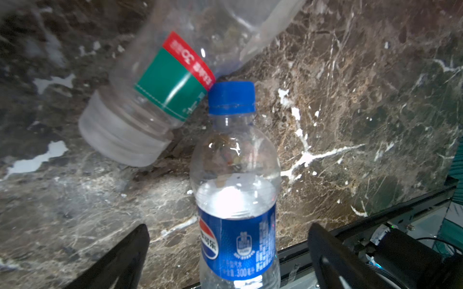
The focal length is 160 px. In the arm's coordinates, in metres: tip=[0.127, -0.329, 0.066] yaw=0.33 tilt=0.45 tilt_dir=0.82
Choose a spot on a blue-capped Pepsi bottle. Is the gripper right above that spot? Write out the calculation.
Blue-capped Pepsi bottle: pixel (236, 200)
Where the gripper would land: (227, 231)
Gap right in the picture ≈ 0.006 m
Gap up in the picture ≈ 0.019 m
Picture right, in the arm's axes = (cos(yaw), sin(yaw)) = (cos(0.33), sin(0.33)) = (0.946, 0.324)
Picture up, in the arm's axes = (-sin(yaw), cos(yaw)) = (-0.324, 0.946)
Move = gap right × picture right + gap up × picture up = 0.006 × (0.946, 0.324) + 0.019 × (-0.324, 0.946) = (0.000, 0.020) m
New position = tip + move = (0.127, -0.329) + (0.000, 0.020) = (0.127, -0.309) m
Distance to move = √(0.000² + 0.020²) = 0.02000 m
Lined up (within 0.02 m)? 0.02000 ≥ 0.02, so no
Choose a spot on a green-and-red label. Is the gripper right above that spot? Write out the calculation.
Green-and-red label: pixel (170, 79)
Where the gripper would land: (227, 231)
Gap right in the picture ≈ -0.024 m
Gap up in the picture ≈ 0.079 m
Picture right, in the arm's axes = (cos(yaw), sin(yaw)) = (cos(0.33), sin(0.33)) = (0.946, 0.324)
Picture up, in the arm's axes = (-sin(yaw), cos(yaw)) = (-0.324, 0.946)
Move = gap right × picture right + gap up × picture up = -0.024 × (0.946, 0.324) + 0.079 × (-0.324, 0.946) = (-0.048, 0.067) m
New position = tip + move = (0.127, -0.329) + (-0.048, 0.067) = (0.079, -0.262) m
Distance to move = √((-0.048)² + 0.067²) = 0.082 m
Lined up (within 0.02 m)? 0.082 ≥ 0.02, so no
